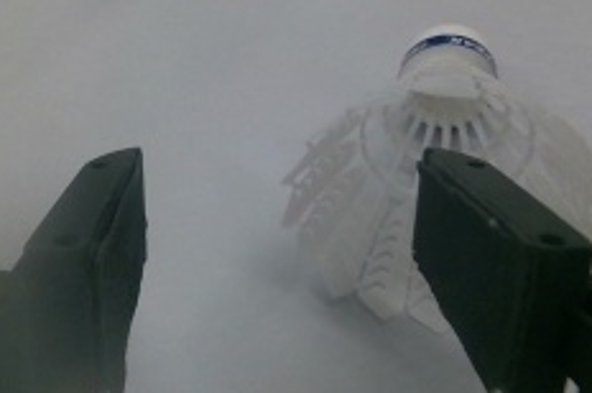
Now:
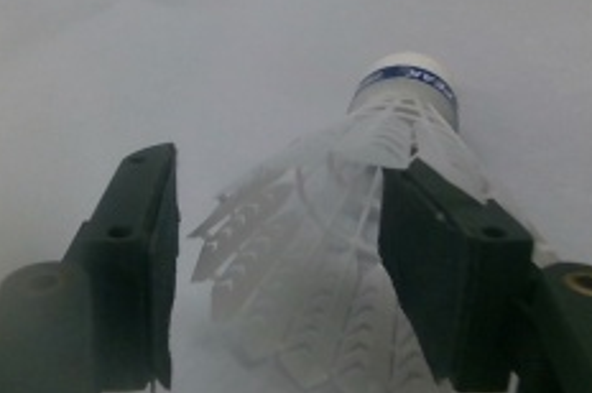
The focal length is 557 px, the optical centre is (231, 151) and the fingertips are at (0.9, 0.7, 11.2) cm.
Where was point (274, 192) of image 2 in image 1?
[343, 148]
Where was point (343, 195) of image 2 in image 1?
[399, 152]
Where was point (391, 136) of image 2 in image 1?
[437, 98]
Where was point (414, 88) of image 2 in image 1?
[457, 53]
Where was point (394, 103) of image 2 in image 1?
[439, 68]
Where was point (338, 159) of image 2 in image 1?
[392, 121]
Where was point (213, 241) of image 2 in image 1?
[298, 189]
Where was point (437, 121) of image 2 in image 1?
[475, 81]
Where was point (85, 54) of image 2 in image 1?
[160, 17]
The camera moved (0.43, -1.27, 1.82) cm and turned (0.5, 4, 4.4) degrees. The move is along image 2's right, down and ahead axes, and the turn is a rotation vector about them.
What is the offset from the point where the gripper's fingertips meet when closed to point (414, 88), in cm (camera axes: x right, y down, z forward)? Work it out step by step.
Same point in image 1: (457, 53)
Lens distortion: small
Without the rotation = (457, 53) rotated by (-0.5, -4, -4.4) degrees = (405, 45)
Shift in y = 45 - 88 = -43 px
Pixels from centre = 45 - 151 = -106 px
Depth = (focal length * move down - pixels from centre * move ahead) / shift = (557 * (-1.27) - (-106) * 1.82) / (-43) = (-707.39 - (-192.92)) / (-43) = -514.47 / (-43) = 12.0 cm
Right of the camera = (x - centre x) * depth / focal length = (414 - 231) * 12.0 / 557 = 3.9 cm
Down from the camera = (y - centre y) * depth / focal length = (88 - 151) * 12.0 / 557 = -1.4 cm
Offset = (right, down, depth) - fingertips = (3.9, -1.4, 12.0) - (0.9, 0.7, 11.2) = (3.0, -2.1, 0.8) cm
Between the fingers? maybe
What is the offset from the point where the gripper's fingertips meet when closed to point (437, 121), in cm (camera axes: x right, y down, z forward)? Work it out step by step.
Same point in image 1: (475, 81)
Lens distortion: small
Without the rotation = (475, 81) rotated by (-0.5, -4, -4.4) degrees = (424, 71)
Shift in y = 71 - 121 = -50 px
Pixels from centre = 71 - 151 = -80 px
Depth = (focal length * move down - pixels from centre * move ahead) / shift = (557 * (-1.27) - (-80) * 1.82) / (-50) = (-707.39 - (-145.6)) / (-50) = -561.79 / (-50) = 11.2 cm
Right of the camera = (x - centre x) * depth / focal length = (437 - 231) * 11.2 / 557 = 4.1 cm
Down from the camera = (y - centre y) * depth / focal length = (121 - 151) * 11.2 / 557 = -0.6 cm
Offset = (right, down, depth) - fingertips = (4.1, -0.6, 11.2) - (0.9, 0.7, 11.2) = (3.2, -1.3, 0.0) cm
Between the fingers? maybe
